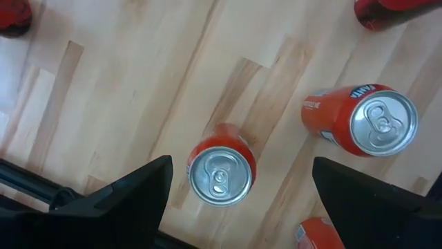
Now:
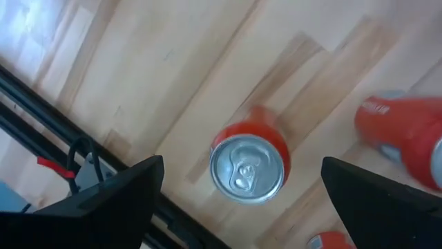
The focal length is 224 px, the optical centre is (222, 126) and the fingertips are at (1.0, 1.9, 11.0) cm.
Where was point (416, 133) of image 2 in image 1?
[337, 116]
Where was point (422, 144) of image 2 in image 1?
[342, 123]
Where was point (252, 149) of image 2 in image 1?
[221, 158]
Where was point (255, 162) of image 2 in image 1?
[226, 167]
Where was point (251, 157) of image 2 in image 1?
[221, 165]
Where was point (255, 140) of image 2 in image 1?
[222, 150]
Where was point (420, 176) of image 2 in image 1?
[349, 147]
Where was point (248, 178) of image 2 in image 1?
[223, 183]
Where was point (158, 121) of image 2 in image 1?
[134, 157]
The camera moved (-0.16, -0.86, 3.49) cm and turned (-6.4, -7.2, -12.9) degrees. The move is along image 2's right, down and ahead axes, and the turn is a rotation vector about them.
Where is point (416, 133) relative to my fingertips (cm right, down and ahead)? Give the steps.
In image 1: (337, 116)
Lens distortion: small
With the camera's turn undone = (337, 116) rotated by (6.4, 7.2, 12.9) degrees = (378, 121)
Parallax in x = 378 - 416 = -38 px
Pixels from centre = 378 - 222 = 156 px
Depth = (focal length * move right - pixels from centre * move ahead) / parallax = (224 * (-0.16) - 156 * 3.49) / (-38) = (-35.84 - 544.44) / (-38) = -580.28 / (-38) = 15.3 cm
Right of the camera ≈ 13.4 cm
Down from the camera ≈ 0.5 cm
Offset = (right, down, depth) - fingertips = (13.4, 0.5, 15.3) - (1.0, 1.9, 11.0) = (12.4, -1.4, 4.3) cm
Would closing now pinch that exact spot? no
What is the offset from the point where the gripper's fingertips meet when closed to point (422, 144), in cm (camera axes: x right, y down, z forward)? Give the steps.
In image 1: (342, 123)
Lens distortion: small
With the camera's turn undone = (342, 123) rotated by (6.4, 7.2, 12.9) degrees = (381, 129)
Parallax in x = 381 - 422 = -41 px
Pixels from centre = 381 - 222 = 159 px
Depth = (focal length * move right - pixels from centre * move ahead) / parallax = (224 * (-0.16) - 159 * 3.49) / (-41) = (-35.84 - 554.91) / (-41) = -590.75 / (-41) = 14.4 cm
Right of the camera = (x - centre x) * depth / focal length = (422 - 222) * 14.4 / 224 = 12.9 cm
Down from the camera = (y - centre y) * depth / focal length = (144 - 126) * 14.4 / 224 = 1.2 cm
Offset = (right, down, depth) - fingertips = (12.9, 1.2, 14.4) - (1.0, 1.9, 11.0) = (11.9, -0.7, 3.4) cm
Would closing now pinch that exact spot? no
